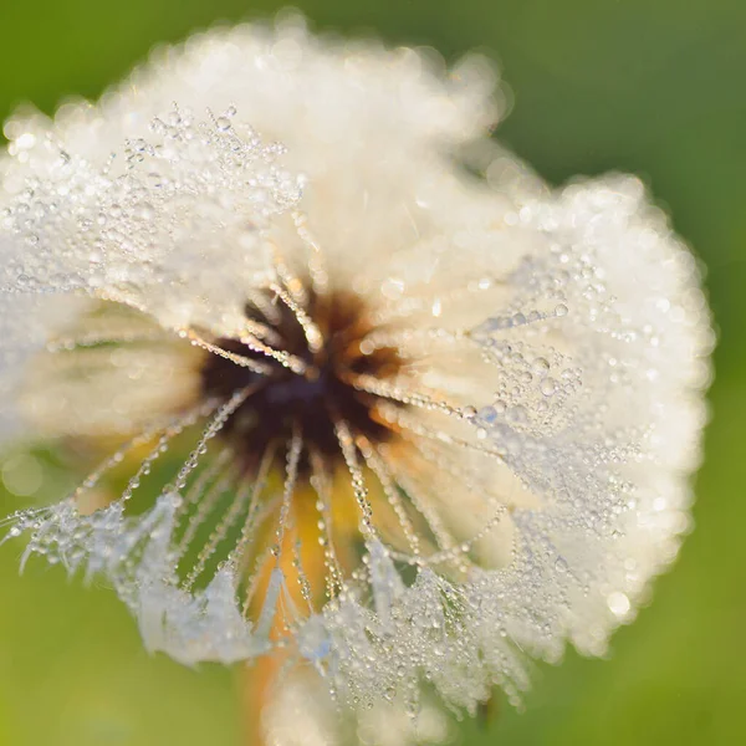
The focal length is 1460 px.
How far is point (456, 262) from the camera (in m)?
0.096
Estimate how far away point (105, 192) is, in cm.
8.3
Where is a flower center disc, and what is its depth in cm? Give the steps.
Location: (308, 387)
Edge pixels: (226, 424), (373, 327)
Size in the image = sqrt((373 - 226)^2 + (424 - 327)^2) = 176 px
Actual size ≈ 1.1 cm
Depth = focal length * actual size / size in the image = 1460 * 1.1 / 176 = 9.1 cm
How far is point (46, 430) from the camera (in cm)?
9.3
